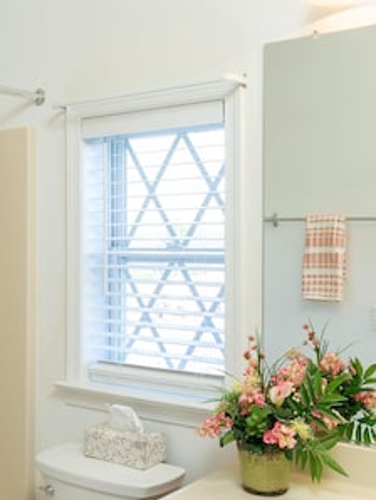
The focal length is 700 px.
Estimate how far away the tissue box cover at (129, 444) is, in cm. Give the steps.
Edge pixels: (82, 442), (166, 454)
Physical span ~ 26.3 cm
Apparent span = sqrt((166 - 82)**2 + (454 - 442)**2) = 85 px
Distance from the camera = focal length * physical span / apparent span = 700 * 26.3 / 85 = 216.6 cm
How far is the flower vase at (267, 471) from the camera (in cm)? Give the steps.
Edge pixels: (238, 470), (292, 470)
Physical span ~ 13.3 cm
Apparent span = 292 - 238 = 54 px
Distance from the camera = focal length * physical span / apparent span = 700 * 13.3 / 54 = 172.4 cm
